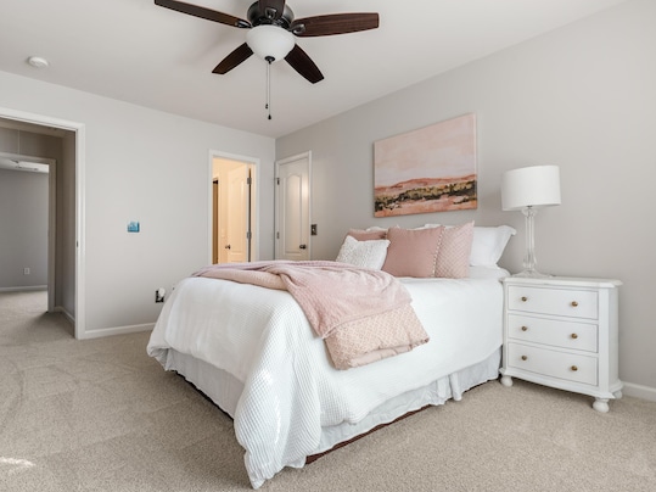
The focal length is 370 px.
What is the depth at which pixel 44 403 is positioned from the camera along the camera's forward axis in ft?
6.87

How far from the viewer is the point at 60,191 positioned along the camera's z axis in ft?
16.9

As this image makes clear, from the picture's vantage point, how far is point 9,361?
2864mm

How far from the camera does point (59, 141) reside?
5.21 meters

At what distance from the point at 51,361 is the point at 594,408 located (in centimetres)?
380

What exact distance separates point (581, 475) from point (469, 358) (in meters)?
0.81

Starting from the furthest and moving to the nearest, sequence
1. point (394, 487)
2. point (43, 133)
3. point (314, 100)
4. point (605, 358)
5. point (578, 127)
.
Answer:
point (43, 133) → point (314, 100) → point (578, 127) → point (605, 358) → point (394, 487)

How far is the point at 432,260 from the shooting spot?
2.76 m

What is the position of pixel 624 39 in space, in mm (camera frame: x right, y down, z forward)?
(1881, -1312, 2461)

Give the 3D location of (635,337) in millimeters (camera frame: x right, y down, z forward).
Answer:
(1914, 572, 2435)

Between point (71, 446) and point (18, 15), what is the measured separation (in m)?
2.78

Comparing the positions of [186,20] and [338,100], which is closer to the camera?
[186,20]

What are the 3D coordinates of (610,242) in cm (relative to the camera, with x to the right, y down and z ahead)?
(182, -2, 251)

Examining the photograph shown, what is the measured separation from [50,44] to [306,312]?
304 centimetres

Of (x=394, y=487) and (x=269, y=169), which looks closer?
(x=394, y=487)

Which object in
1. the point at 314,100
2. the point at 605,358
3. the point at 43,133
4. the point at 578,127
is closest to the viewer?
the point at 605,358

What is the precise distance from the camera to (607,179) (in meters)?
2.52

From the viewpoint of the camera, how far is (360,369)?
1688mm

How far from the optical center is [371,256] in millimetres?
3027

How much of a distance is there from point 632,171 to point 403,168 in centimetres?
172

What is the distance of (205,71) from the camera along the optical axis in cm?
328

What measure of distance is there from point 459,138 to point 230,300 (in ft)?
7.98

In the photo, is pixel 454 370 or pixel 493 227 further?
pixel 493 227
